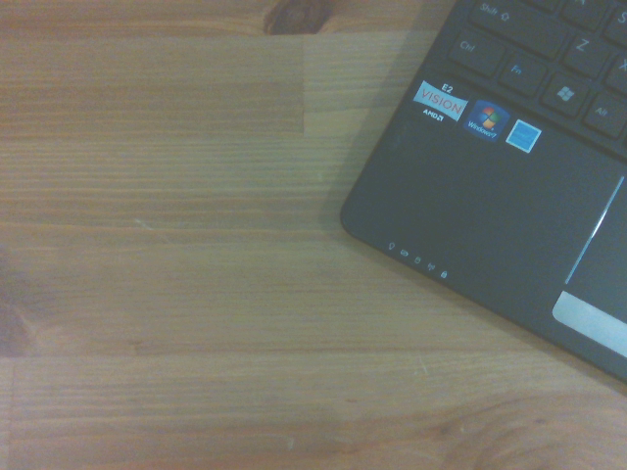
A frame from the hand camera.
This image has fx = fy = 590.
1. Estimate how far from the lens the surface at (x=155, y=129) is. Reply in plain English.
The camera is 23.4 cm from the surface at (x=155, y=129).
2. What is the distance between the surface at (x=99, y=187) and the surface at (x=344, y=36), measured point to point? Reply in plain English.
My estimate is 11.3 cm.
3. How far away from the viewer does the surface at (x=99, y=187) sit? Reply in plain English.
Maybe 23.0 cm.
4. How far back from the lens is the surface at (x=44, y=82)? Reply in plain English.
About 23.9 cm from the camera.
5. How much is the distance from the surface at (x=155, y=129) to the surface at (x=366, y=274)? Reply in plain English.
10.0 cm or so.
